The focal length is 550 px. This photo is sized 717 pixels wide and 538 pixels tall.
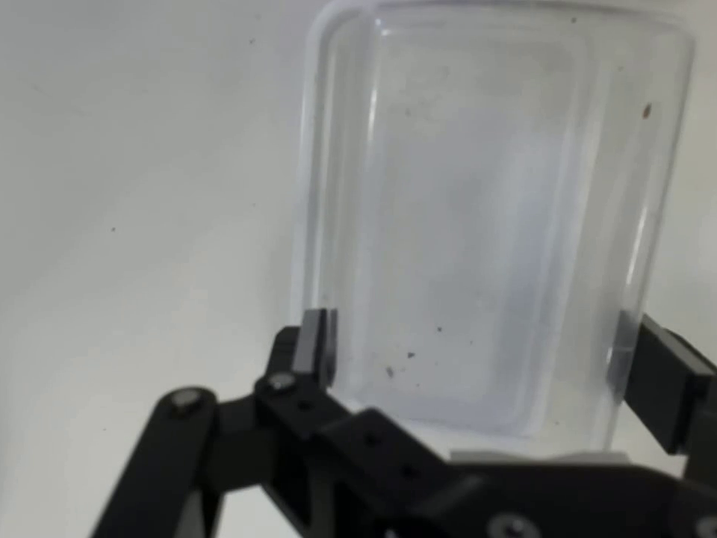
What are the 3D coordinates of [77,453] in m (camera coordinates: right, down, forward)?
(-0.134, 0.088, 0.263)

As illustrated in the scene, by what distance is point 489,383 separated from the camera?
0.741 ft

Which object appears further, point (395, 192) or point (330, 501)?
point (395, 192)

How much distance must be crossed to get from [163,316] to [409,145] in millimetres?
128

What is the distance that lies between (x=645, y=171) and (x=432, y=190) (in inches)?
3.07

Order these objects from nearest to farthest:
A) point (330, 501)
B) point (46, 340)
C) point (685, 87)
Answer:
1. point (330, 501)
2. point (685, 87)
3. point (46, 340)

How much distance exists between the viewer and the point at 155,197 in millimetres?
227

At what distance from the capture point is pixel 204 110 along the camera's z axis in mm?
216

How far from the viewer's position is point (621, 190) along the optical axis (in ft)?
0.664

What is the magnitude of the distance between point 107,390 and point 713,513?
0.796ft

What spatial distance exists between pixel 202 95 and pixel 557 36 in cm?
13.3

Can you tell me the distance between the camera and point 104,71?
0.712 ft

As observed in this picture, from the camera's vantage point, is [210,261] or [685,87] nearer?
[685,87]

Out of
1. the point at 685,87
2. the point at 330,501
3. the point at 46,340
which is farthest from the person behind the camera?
the point at 46,340

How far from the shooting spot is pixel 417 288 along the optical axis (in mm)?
220

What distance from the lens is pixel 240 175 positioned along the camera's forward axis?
8.67 inches

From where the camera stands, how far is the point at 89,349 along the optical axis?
0.815 feet

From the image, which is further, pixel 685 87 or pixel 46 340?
pixel 46 340

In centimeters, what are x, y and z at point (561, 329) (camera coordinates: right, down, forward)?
(8.1, 2.4, 21.7)

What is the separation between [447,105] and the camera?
0.667 feet

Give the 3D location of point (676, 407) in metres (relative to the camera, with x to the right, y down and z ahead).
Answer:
(0.076, 0.033, 0.130)

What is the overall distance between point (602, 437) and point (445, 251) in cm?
10.1

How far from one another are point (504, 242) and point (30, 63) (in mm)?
200
